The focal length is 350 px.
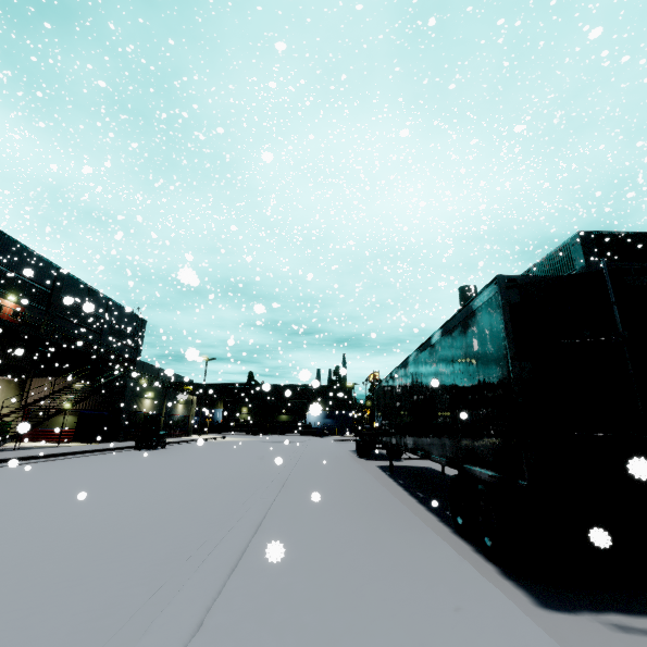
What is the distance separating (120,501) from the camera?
775 centimetres

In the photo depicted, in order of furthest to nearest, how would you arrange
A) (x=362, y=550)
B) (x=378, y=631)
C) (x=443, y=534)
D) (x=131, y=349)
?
(x=131, y=349), (x=443, y=534), (x=362, y=550), (x=378, y=631)

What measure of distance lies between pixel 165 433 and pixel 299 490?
67.6 feet

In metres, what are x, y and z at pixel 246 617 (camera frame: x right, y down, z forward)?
(-0.59, 2.26, 2.69)

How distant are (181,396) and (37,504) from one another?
34637 millimetres

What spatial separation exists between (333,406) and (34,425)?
210ft

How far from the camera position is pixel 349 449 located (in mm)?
31230

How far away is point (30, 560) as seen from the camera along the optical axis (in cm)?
436

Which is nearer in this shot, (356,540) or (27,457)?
(356,540)

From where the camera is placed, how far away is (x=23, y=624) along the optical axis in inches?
117

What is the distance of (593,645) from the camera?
10.7 ft

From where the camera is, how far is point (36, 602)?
11.0 ft

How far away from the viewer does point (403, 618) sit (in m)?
2.71

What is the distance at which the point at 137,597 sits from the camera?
11.4 feet

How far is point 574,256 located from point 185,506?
2889cm

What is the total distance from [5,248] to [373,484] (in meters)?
32.0

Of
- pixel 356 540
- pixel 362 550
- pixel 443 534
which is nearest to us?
pixel 362 550

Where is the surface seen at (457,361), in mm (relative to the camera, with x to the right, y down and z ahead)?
(2538, 730, 6659)

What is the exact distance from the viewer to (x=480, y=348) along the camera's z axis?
5639mm

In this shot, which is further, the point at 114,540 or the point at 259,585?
the point at 114,540

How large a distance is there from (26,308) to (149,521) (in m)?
30.6

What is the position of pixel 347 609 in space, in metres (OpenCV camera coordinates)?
(0.19, 2.29, 2.81)

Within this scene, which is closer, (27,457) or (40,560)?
(40,560)
